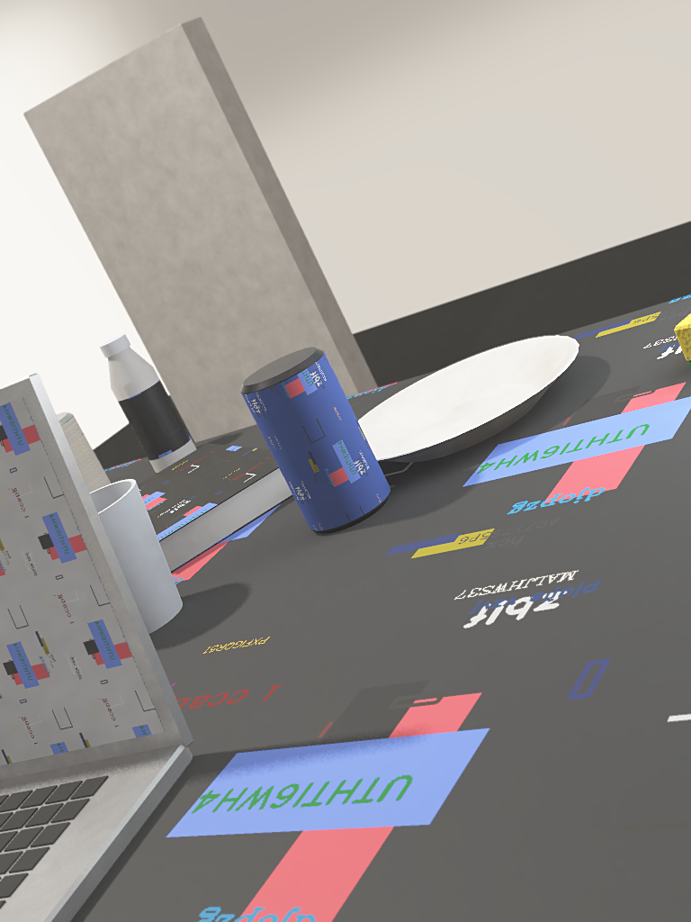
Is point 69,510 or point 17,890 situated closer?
point 17,890

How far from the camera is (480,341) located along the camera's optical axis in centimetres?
528.0

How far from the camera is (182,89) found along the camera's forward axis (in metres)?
3.922

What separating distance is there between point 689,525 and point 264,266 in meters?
3.464

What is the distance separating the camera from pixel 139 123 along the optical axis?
13.298ft

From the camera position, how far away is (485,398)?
3.543 feet

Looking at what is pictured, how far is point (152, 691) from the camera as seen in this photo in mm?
705

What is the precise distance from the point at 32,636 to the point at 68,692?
0.121ft

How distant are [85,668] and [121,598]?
53 mm

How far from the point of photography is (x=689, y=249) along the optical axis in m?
5.110

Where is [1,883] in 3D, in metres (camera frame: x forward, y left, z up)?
(0.649, 0.168, -0.206)

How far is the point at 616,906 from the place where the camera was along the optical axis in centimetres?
45.3

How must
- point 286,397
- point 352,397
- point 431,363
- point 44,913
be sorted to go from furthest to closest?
1. point 431,363
2. point 352,397
3. point 286,397
4. point 44,913

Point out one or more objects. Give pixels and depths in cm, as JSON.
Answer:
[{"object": "book", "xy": [210, 498], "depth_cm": 108.5}, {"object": "plate", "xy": [466, 401], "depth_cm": 109.8}]

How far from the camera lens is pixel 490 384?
1103mm

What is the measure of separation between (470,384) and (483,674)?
0.498 metres

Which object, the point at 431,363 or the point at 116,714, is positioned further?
the point at 431,363

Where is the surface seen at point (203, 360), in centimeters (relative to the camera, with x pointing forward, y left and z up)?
(437.2, 46.7, 33.0)
